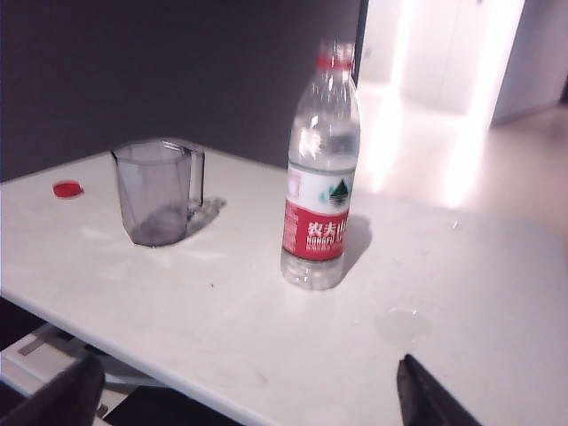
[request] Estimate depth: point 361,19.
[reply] Along the camera's viewing axis, point 361,19 is 220.0 centimeters out.
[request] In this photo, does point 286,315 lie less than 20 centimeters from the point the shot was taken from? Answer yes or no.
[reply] no
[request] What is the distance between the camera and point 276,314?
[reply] From where the picture was taken, point 276,314 is about 36.2 centimeters away.
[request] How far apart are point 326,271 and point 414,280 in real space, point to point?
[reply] Going straight from point 326,271 to point 414,280 covers 10.3 centimeters.
